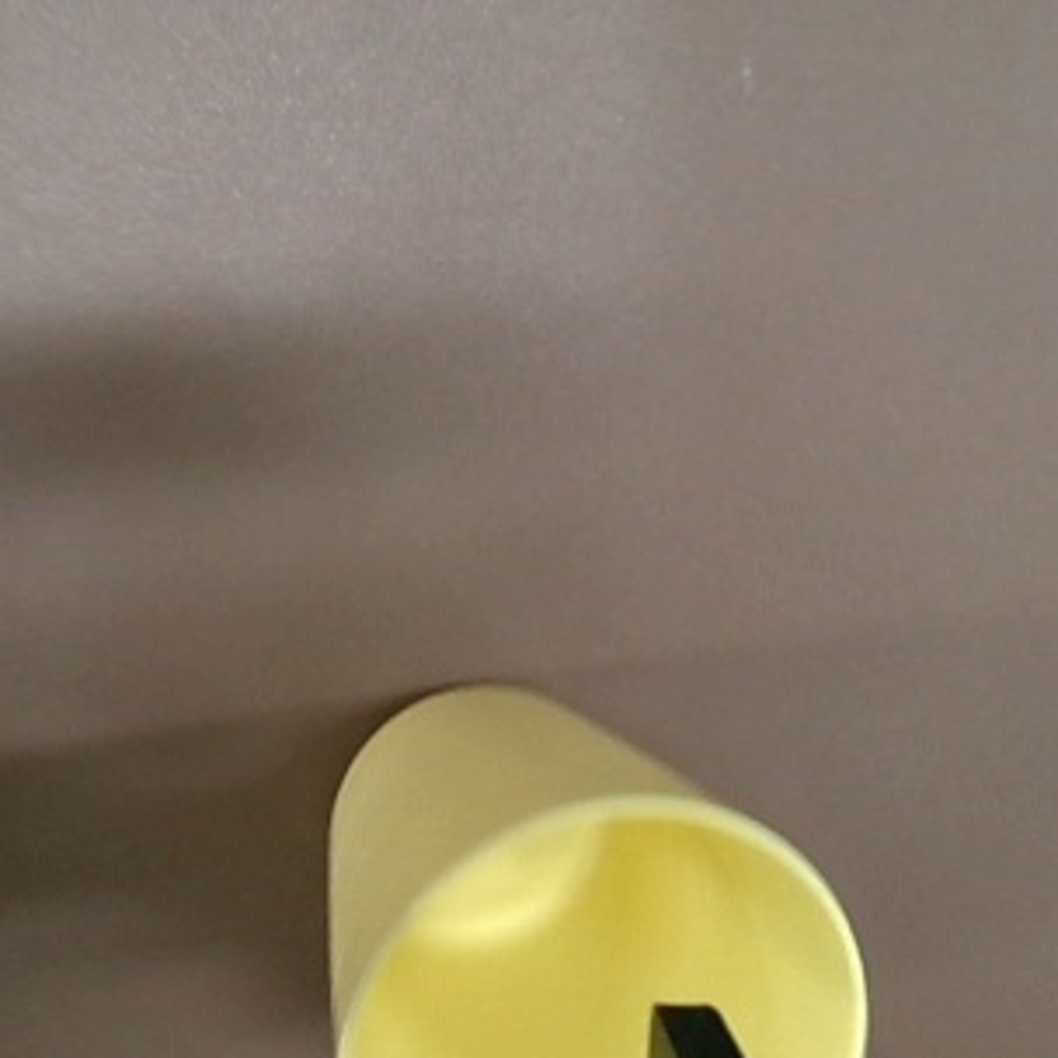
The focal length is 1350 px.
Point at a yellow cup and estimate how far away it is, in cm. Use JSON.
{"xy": [530, 882], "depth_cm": 26.6}
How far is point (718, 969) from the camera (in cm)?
23.0
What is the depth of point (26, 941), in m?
0.260
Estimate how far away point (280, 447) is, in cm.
24.9
